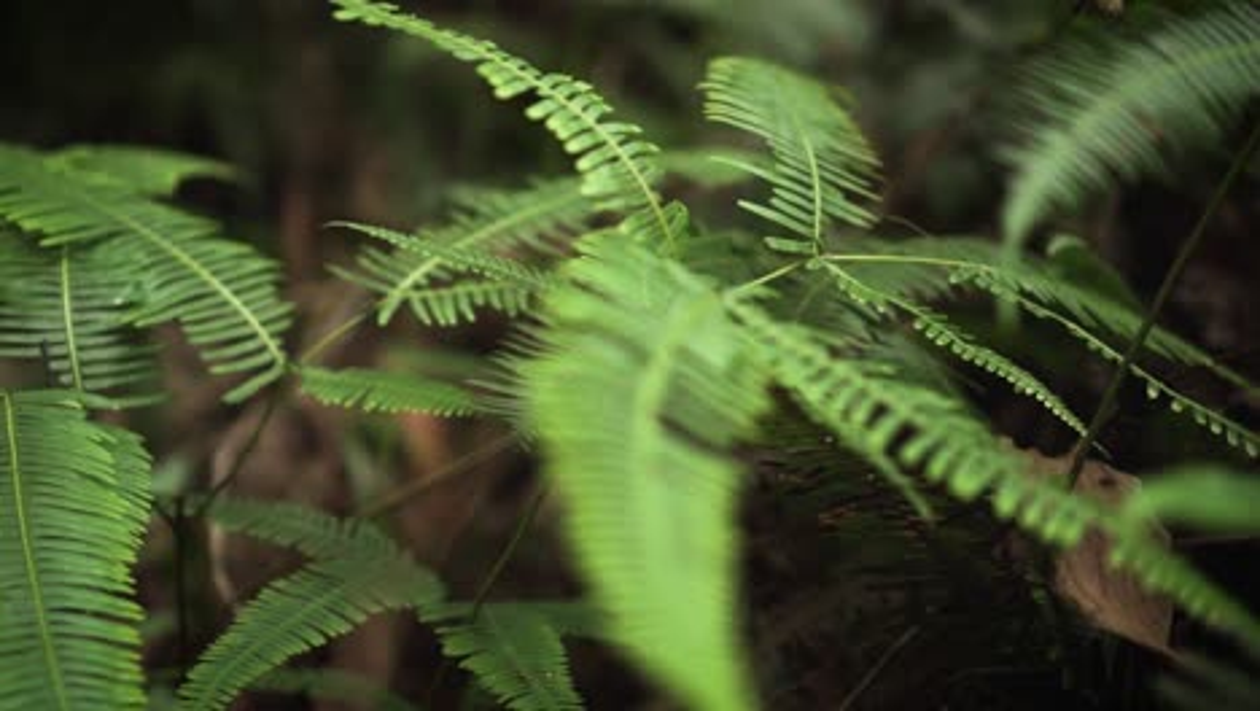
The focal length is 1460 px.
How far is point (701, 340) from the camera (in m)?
0.603
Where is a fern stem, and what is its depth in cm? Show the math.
Position in the image: (507, 553)
Endpoints: (469, 620), (545, 486)
Span in the image = sqrt((545 - 469)^2 + (620 - 486)^2) = 154 px
True span: about 8.2 cm
Depth = focal length * true span / span in the image = 1460 * 8.2 / 154 = 77.7 cm
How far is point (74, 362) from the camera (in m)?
0.818
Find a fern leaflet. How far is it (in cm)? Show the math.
Position in the image: (386, 391)
Endpoints: (302, 381), (475, 405)
Span in the image = sqrt((475 - 302)^2 + (405 - 381)^2) = 175 px
True span: about 9.8 cm
Depth = focal length * true span / span in the image = 1460 * 9.8 / 175 = 81.8 cm
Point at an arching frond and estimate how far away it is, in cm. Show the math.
Position in the image: (959, 346)
Endpoints: (825, 265), (1083, 424)
Span in the image = sqrt((1083 - 825)^2 + (424 - 265)^2) = 303 px
True span: about 14.7 cm
Depth = focal length * true span / span in the image = 1460 * 14.7 / 303 = 70.8 cm
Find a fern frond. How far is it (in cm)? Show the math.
Position in the image: (467, 235)
Endpoints: (372, 292), (582, 195)
Span in the image = sqrt((582 - 372)^2 + (292 - 195)^2) = 231 px
True span: about 14.8 cm
Depth = focal length * true span / span in the image = 1460 * 14.8 / 231 = 93.5 cm
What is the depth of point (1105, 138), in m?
0.727
